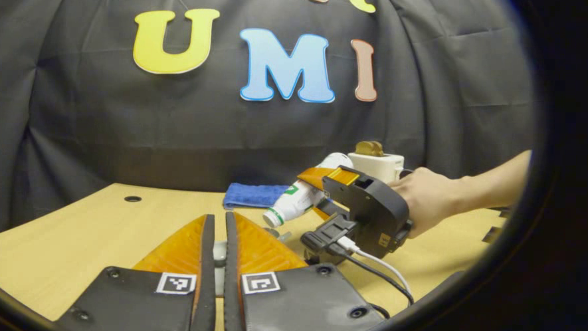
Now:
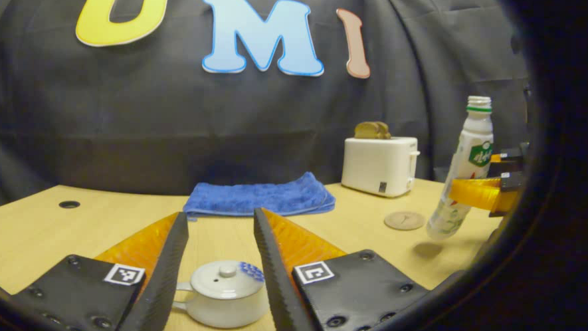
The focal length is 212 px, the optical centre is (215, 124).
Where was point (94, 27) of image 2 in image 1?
[150, 55]
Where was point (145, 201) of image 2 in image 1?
[192, 196]
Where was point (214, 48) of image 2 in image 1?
[250, 80]
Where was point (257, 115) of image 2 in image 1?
[280, 133]
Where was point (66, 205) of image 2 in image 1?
[130, 200]
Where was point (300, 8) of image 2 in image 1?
[320, 42]
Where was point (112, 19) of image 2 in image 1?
[166, 49]
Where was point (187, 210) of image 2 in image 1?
[226, 202]
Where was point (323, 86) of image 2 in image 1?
[334, 109]
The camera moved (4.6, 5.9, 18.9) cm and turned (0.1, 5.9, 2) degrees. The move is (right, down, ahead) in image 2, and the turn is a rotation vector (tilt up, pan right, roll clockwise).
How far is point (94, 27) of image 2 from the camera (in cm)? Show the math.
Match in image 1: (150, 55)
Lens distortion: too large to triangulate
Estimated depth ~ 53.7 cm
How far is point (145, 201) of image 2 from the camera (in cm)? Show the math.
Match in image 1: (192, 196)
Lens distortion: too large to triangulate
Estimated depth ~ 52.3 cm
